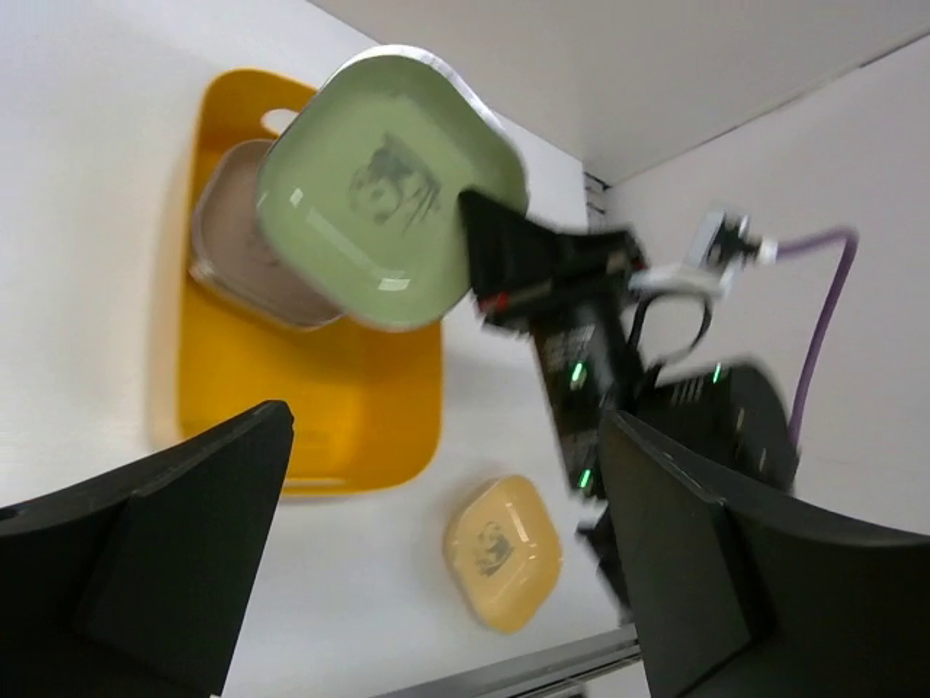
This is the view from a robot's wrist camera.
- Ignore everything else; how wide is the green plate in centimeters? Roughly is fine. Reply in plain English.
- My estimate is 13 cm.
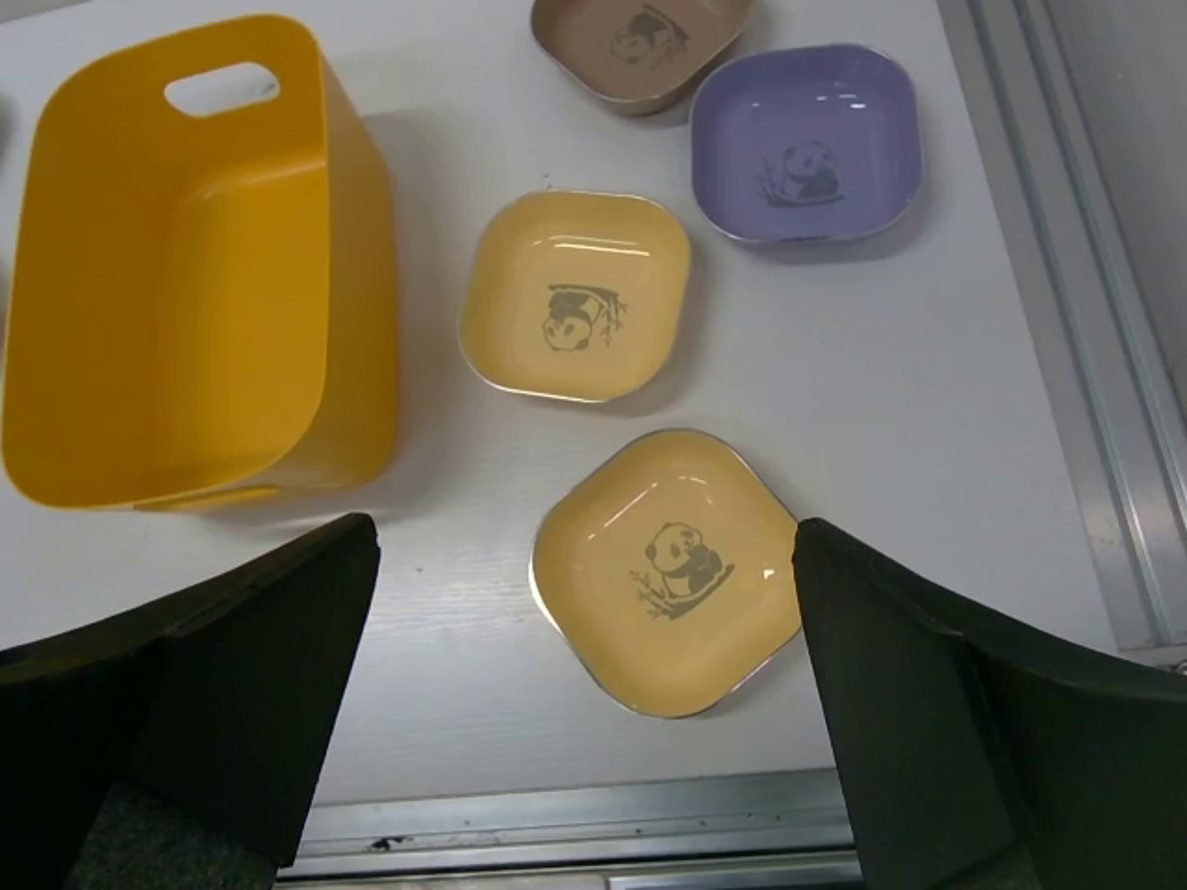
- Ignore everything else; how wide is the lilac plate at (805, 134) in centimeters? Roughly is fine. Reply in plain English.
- My estimate is 15 cm.
